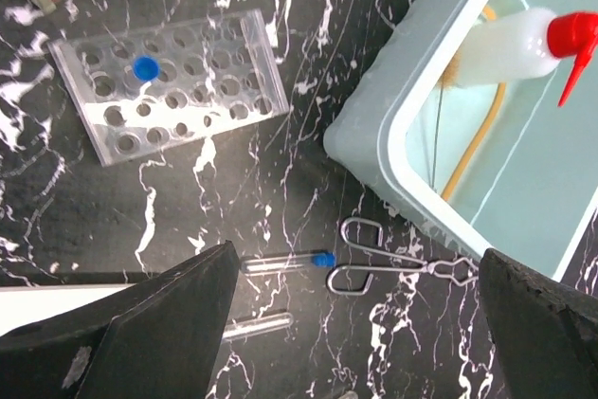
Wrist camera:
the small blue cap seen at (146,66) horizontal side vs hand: left
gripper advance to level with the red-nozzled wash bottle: 245 millimetres
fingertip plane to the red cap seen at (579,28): 221 millimetres
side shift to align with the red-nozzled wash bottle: right by 135 millimetres
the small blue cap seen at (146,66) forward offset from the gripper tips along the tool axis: 114 millimetres
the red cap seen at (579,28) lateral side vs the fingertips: right
